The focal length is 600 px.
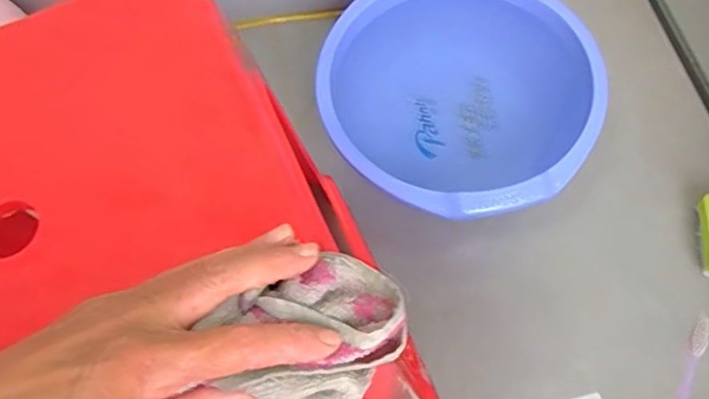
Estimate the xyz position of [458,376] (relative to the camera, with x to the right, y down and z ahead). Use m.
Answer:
(0.136, 0.231, 0.778)

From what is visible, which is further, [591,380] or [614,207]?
[614,207]

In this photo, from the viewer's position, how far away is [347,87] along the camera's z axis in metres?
0.818

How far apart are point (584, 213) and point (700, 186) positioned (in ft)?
0.527

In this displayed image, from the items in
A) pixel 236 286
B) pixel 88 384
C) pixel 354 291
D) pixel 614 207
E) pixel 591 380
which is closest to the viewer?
pixel 88 384

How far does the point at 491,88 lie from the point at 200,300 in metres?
0.659

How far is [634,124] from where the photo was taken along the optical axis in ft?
2.719

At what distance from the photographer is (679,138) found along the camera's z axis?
81.5 cm

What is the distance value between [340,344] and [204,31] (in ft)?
0.721

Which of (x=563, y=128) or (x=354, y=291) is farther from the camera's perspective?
(x=563, y=128)

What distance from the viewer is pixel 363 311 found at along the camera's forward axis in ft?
0.934

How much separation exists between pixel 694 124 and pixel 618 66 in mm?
138

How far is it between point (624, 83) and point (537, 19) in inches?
7.53

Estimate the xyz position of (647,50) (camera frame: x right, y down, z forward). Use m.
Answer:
(0.447, -0.227, 0.874)

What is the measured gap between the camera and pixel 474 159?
2.586ft

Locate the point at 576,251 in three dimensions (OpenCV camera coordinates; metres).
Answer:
(0.300, 0.071, 0.789)

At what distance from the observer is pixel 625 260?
2.511ft

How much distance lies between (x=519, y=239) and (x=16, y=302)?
640 millimetres

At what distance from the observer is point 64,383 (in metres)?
0.235

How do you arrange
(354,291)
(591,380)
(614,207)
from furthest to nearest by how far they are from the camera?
(614,207) → (591,380) → (354,291)

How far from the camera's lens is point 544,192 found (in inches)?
25.52

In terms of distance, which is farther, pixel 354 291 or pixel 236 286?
pixel 354 291

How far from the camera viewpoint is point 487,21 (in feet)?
2.589
